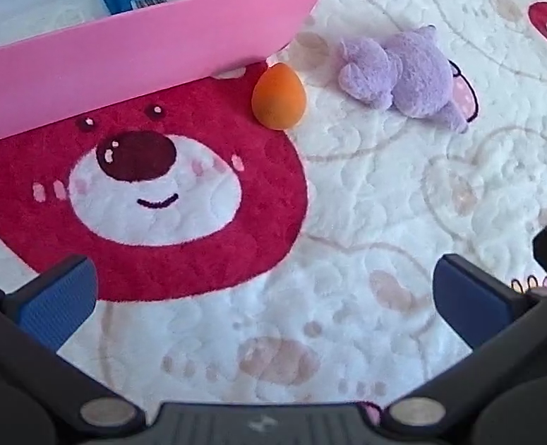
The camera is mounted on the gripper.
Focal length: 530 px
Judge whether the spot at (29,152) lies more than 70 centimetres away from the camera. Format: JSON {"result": false}
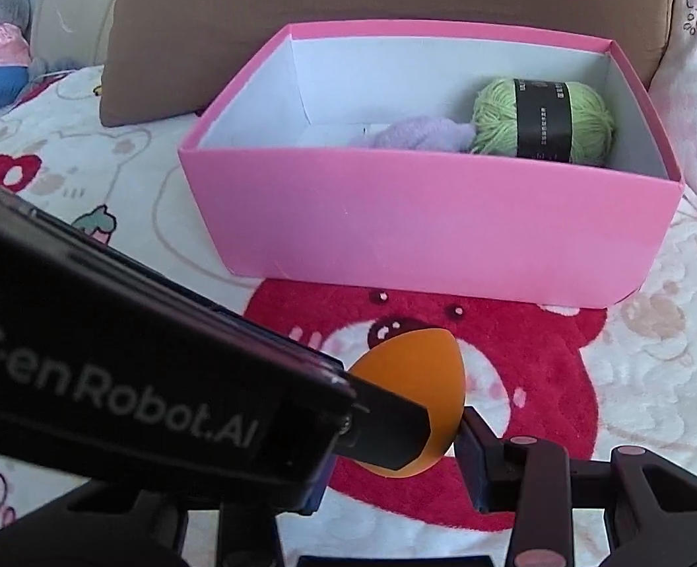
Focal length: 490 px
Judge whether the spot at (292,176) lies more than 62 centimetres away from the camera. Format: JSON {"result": false}
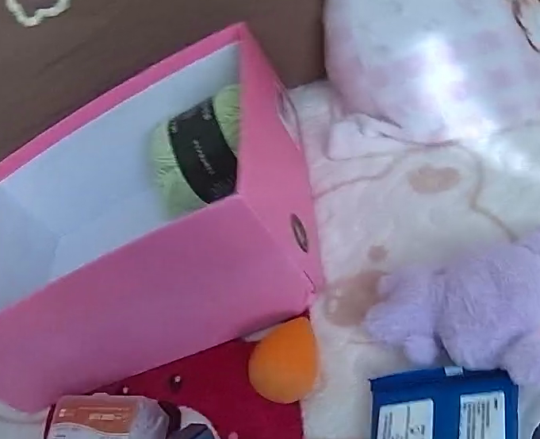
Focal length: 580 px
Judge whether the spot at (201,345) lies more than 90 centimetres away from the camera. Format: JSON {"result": false}
